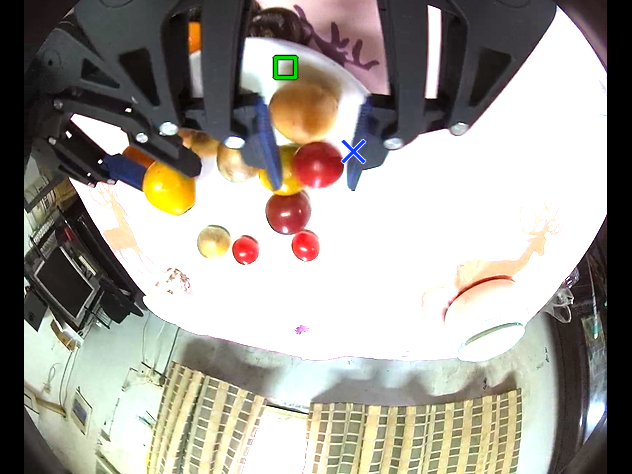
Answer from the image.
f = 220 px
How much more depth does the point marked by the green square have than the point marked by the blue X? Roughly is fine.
1 inch
